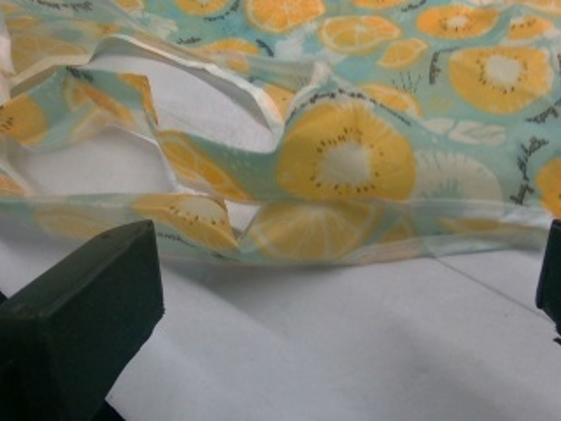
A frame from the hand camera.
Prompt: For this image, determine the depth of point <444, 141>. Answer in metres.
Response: 0.133 metres.

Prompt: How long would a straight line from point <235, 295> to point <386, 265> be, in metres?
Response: 0.059 metres.

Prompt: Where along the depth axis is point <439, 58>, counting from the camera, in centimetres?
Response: 18.8 centimetres.

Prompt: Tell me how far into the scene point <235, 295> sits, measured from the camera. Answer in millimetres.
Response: 147 millimetres.

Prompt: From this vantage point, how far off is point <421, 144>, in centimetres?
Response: 12.8 centimetres.

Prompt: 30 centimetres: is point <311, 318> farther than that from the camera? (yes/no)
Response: No.

